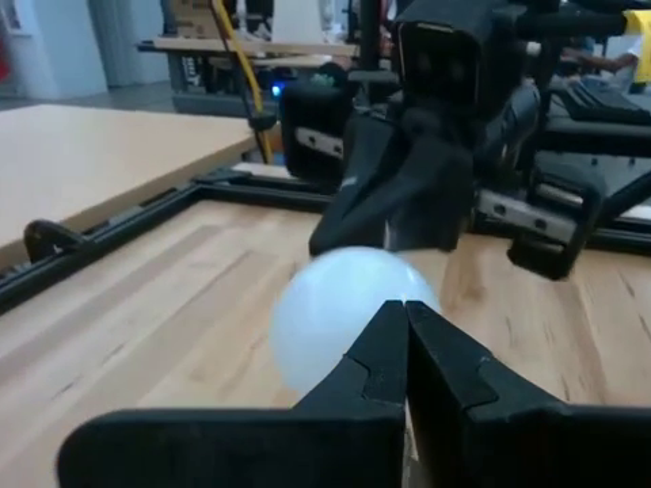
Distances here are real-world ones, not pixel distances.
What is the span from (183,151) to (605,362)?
0.789 meters

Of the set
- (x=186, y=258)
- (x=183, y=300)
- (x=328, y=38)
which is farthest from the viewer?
(x=328, y=38)

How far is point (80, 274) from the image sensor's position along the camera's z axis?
0.479 meters

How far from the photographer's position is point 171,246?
533mm

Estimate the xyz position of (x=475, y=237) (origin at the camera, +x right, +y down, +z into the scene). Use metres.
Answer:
(0.186, -0.008, 0.530)

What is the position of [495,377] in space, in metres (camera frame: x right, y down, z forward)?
(0.026, 0.020, 0.064)

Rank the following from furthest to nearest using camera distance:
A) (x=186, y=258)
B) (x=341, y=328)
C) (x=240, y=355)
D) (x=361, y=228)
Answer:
(x=186, y=258) → (x=240, y=355) → (x=361, y=228) → (x=341, y=328)

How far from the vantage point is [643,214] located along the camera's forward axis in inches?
22.22

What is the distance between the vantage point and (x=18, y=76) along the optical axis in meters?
5.182

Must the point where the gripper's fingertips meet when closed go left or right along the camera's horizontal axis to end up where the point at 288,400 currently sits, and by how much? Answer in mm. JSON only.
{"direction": "left", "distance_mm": 46}

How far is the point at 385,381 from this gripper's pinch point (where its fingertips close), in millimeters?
45

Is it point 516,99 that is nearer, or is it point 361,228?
point 361,228

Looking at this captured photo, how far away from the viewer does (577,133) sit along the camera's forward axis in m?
0.869

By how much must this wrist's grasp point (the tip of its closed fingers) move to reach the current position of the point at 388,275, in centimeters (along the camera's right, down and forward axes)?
(0.0, -1.0, 3.0)

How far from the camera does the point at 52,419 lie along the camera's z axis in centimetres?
30.3

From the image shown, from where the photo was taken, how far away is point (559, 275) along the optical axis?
21.2 centimetres

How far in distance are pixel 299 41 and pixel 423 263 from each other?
2.359 meters

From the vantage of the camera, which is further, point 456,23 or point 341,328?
point 456,23

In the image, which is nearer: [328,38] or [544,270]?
[544,270]

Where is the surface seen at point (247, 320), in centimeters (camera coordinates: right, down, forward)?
(-6.8, 6.8, 39.4)

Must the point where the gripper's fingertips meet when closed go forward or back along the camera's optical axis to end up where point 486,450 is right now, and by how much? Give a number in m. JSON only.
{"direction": "back", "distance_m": 0.055}

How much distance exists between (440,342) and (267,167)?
749 mm

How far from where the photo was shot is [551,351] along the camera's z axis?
0.336 m

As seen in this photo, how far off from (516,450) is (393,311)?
5.1cm

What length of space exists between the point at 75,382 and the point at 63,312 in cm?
10.7

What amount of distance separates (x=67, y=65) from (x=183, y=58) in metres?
3.153

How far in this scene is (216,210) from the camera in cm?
63.3
